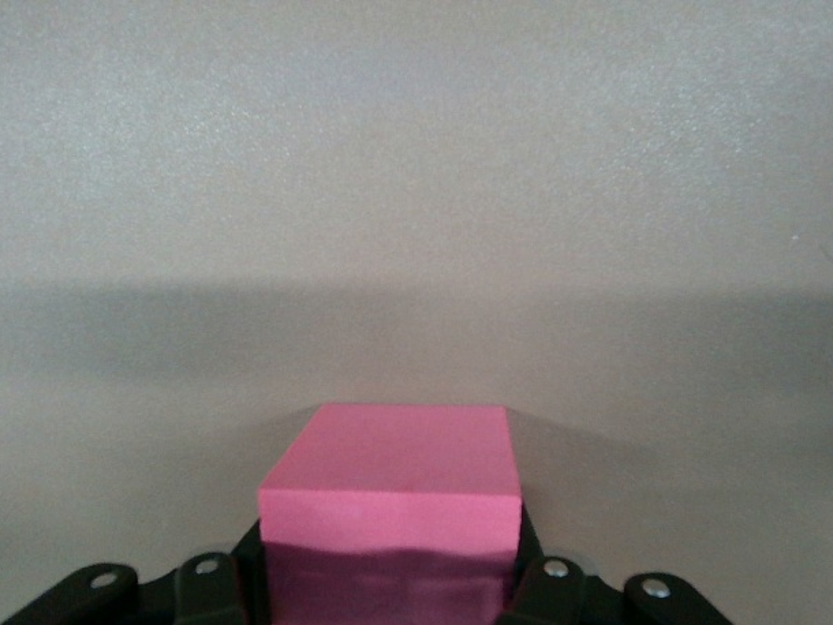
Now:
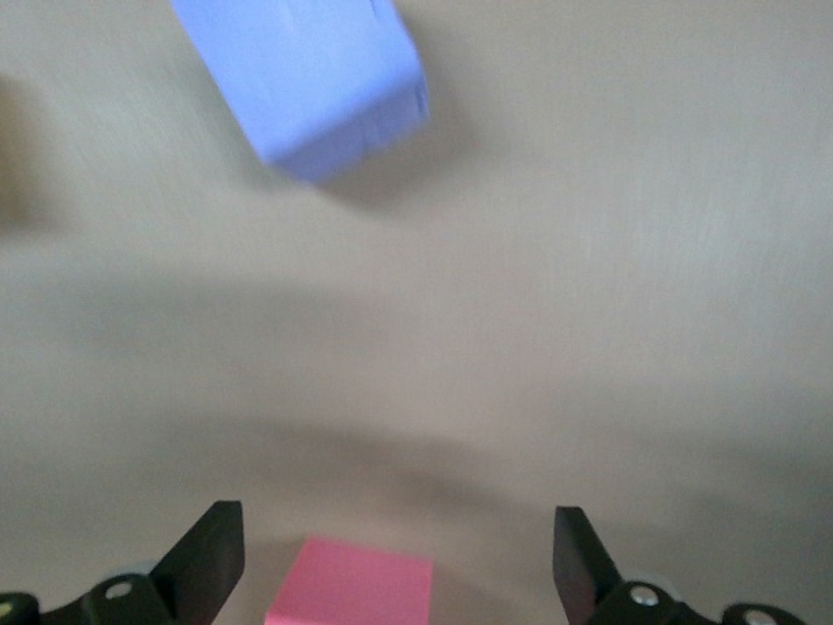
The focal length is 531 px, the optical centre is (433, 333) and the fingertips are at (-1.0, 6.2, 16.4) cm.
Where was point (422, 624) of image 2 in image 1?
[508, 472]
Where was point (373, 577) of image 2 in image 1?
[421, 437]
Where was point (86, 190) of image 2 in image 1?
out of view
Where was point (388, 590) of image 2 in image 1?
[445, 447]
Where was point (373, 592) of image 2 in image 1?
[423, 452]
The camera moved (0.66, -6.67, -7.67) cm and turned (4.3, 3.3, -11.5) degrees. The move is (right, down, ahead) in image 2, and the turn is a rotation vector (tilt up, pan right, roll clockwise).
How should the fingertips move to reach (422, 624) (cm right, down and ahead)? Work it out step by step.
Match in image 1: (508, 472)
Lens distortion: small
With the camera's turn undone = (508, 472) rotated by (-4.3, -3.3, 11.5) degrees = (445, 524)
Disparity in y = 524 - 624 = -100 px
Pixels from centre = 524 - 333 = 191 px
Depth = (focal length × move down - pixels from centre × move ahead) / disparity = (531 × (-6.67) - 191 × (-7.67)) / (-100) = (-3541.77 - (-1464.97)) / (-100) = -2076.8 / (-100) = 20.8 cm
Right of the camera = (x - centre x) × depth / focal length = (422 - 433) × 20.8 / 531 = -0.4 cm
Down from the camera = (y - centre y) × depth / focal length = (624 - 333) × 20.8 / 531 = 11.4 cm
Offset = (right, down, depth) - fingertips = (-0.4, 11.4, 20.8) - (-1.0, 6.2, 16.4) = (0.6, 5.2, 4.4) cm
Would closing now pinch that exact spot? no
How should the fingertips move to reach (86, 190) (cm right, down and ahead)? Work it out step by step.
Match in image 1: out of view, so can't triangulate
Depth ≈ 23.0 cm
Right of the camera ≈ -15.2 cm
Down from the camera ≈ -6.3 cm
Offset = (right, down, depth) - fingertips = (-15.2, -6.3, 23.0) - (-1.0, 6.2, 16.4) = (-14.2, -12.5, 6.6) cm
Would closing now pinch that exact spot? no
